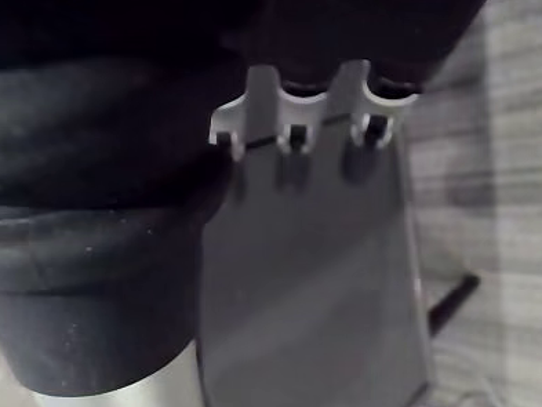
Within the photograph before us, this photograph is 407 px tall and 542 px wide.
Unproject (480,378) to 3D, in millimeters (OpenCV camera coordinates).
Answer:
(404, 337, 776)

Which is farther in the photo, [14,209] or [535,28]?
[535,28]

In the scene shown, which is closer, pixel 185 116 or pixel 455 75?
pixel 185 116

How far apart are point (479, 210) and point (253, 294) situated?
459 millimetres

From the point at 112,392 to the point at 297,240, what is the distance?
1.157 feet

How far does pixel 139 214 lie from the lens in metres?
0.060

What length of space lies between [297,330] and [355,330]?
10.5 cm

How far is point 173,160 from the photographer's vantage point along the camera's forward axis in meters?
0.061

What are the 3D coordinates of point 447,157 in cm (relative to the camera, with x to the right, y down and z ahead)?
(28.2, -7.2, 67.2)

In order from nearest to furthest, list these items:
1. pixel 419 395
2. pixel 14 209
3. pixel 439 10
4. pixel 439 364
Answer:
pixel 14 209, pixel 439 10, pixel 419 395, pixel 439 364

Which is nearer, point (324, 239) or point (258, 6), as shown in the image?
point (258, 6)

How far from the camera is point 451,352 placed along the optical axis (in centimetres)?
80.1

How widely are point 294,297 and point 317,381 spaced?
10.9 centimetres

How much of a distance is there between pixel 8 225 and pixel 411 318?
2.003ft

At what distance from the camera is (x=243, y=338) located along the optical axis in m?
0.370

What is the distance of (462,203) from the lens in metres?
0.682

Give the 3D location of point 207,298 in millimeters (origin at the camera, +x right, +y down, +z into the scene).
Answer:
(-53, 80, 343)

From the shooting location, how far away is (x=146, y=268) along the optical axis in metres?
0.063

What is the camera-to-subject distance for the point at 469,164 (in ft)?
2.140

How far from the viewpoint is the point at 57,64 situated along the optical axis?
0.047 metres

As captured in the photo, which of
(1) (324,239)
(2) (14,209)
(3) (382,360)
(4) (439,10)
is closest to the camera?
(2) (14,209)

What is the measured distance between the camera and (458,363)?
31.48 inches

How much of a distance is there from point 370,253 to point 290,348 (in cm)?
16.5
